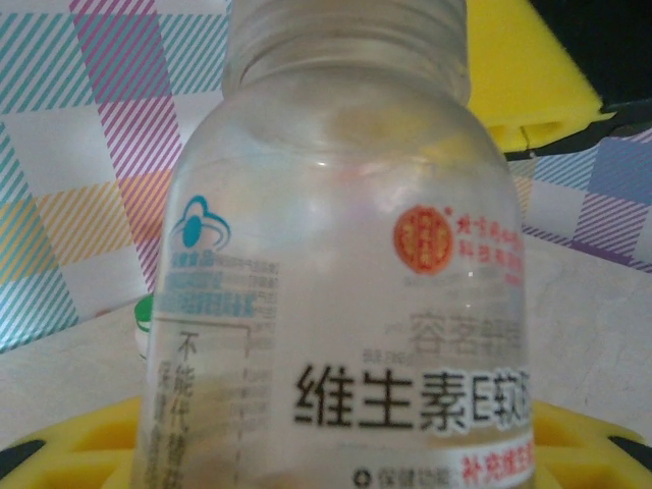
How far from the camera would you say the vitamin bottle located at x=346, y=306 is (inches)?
around 1.9 in
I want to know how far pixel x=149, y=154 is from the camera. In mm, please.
around 497 mm
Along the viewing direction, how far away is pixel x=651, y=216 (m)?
around 0.592 m
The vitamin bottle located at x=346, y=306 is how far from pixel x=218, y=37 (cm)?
around 55.0 cm
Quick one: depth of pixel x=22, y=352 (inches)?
around 17.8 in
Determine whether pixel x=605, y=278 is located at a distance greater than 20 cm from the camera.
yep
